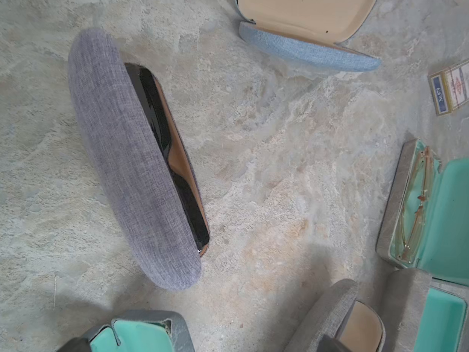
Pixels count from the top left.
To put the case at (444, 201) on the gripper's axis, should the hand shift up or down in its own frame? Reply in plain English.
In the gripper's frame, the vertical direction toward the case at (444, 201) is down.
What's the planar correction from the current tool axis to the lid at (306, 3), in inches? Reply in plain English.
Relative to where the gripper currently aims, the lid at (306, 3) lies 4.2 inches right and 5.6 inches up.
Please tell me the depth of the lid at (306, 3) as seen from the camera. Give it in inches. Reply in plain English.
The scene depth at the lid at (306, 3) is 10.5 inches.
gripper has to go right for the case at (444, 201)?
Yes.
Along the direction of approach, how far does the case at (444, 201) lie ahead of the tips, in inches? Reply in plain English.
Ignoring sideways offset, the case at (444, 201) is ahead of the fingertips along the gripper's pointing direction by 9.4 inches.
